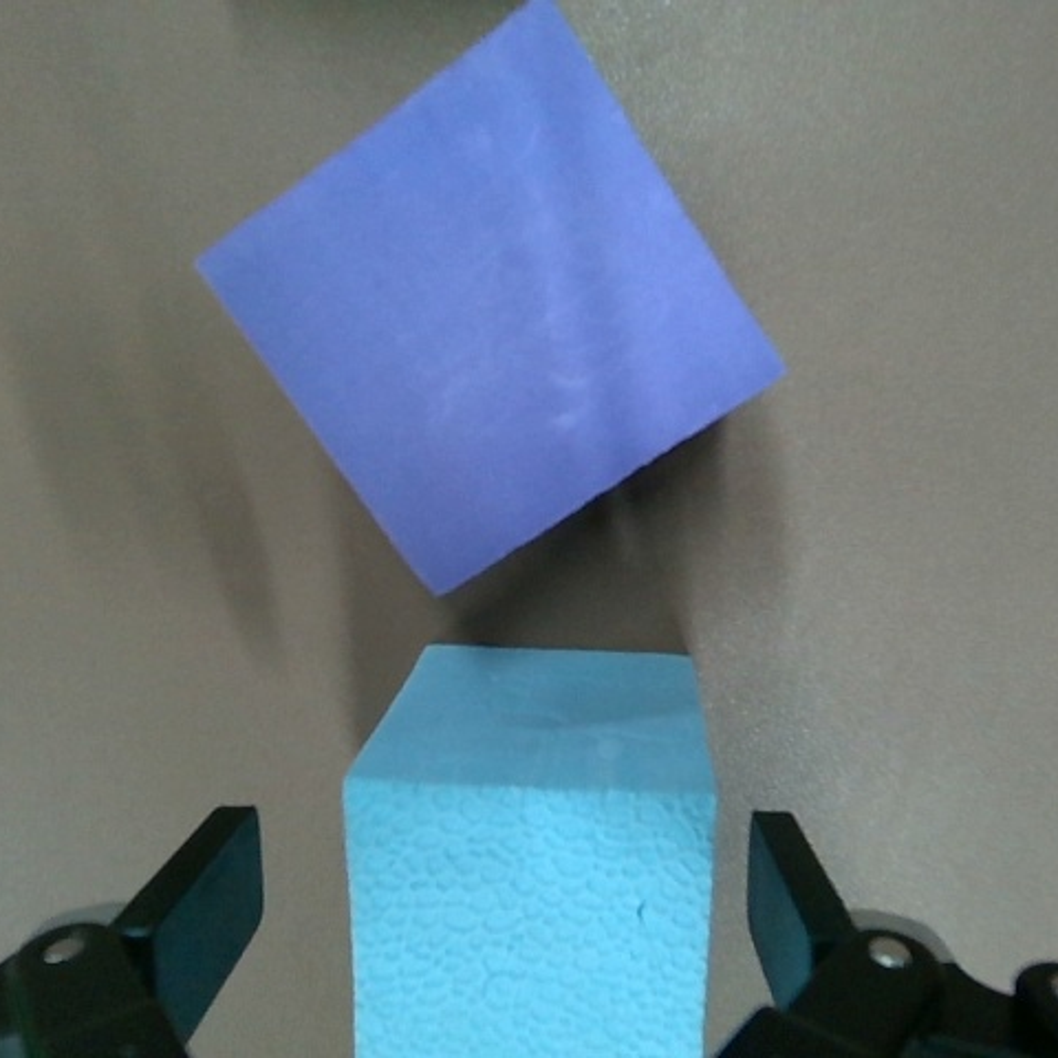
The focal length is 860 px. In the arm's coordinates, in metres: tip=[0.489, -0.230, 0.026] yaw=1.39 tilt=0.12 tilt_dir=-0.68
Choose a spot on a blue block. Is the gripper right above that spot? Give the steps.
Blue block: pixel (534, 803)
Going straight down, the gripper lands at: (504, 861)
Offset right in the picture ≈ 0.008 m
Offset up in the picture ≈ 0.027 m
Picture right, in the arm's axes = (cos(yaw), sin(yaw)) = (cos(1.39), sin(1.39)) = (0.180, 0.984)
Picture up, in the arm's axes = (-sin(yaw), cos(yaw)) = (-0.984, 0.180)
Move = offset right × picture right + offset up × picture up = 0.008 × (0.180, 0.984) + 0.027 × (-0.984, 0.180) = (-0.025, 0.013) m
New position = tip + move = (0.489, -0.230) + (-0.025, 0.013) = (0.464, -0.217) m
Length of the move = √((-0.025)² + 0.013²) = 0.028 m
Lined up (within 0.02 m)? 0.028 ≥ 0.02, so no
